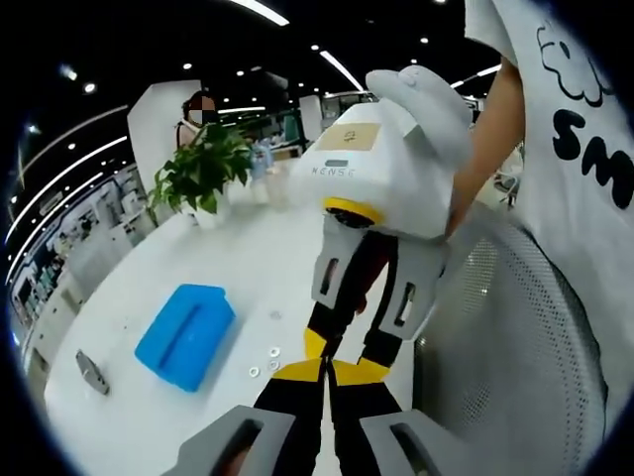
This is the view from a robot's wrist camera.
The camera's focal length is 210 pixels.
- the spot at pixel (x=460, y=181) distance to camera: 14.0cm.
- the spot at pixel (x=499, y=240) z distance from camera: 17.6cm.
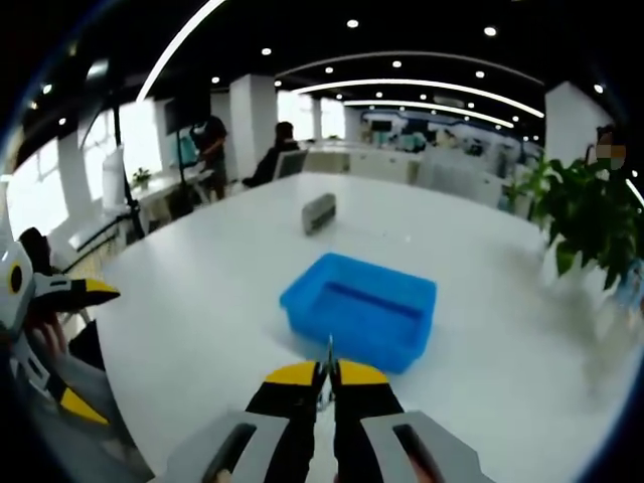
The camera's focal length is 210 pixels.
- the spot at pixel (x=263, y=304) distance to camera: 30.7cm.
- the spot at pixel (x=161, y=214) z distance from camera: 223.9cm.
